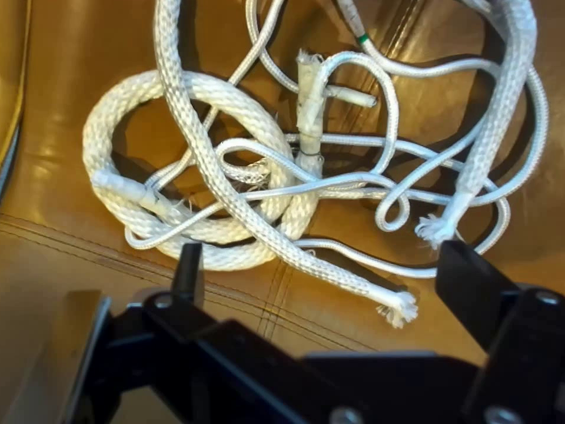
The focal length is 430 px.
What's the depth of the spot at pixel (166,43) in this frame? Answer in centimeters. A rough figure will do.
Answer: 25cm from the camera.
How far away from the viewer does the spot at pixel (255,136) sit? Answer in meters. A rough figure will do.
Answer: Around 0.28m.
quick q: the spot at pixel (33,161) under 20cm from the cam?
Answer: No.
